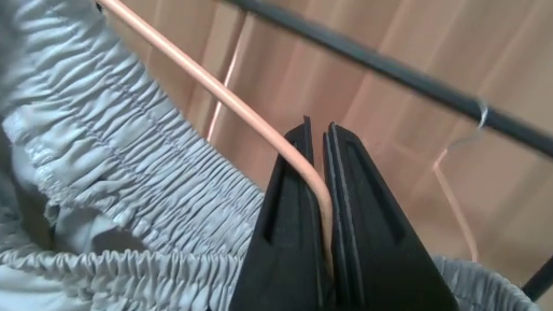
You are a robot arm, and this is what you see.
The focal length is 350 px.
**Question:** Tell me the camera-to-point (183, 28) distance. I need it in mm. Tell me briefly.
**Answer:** That's 718 mm.

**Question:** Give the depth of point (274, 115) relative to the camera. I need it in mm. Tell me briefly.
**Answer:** 734 mm, roughly.

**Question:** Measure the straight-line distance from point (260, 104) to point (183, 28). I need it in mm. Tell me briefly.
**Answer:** My estimate is 220 mm.

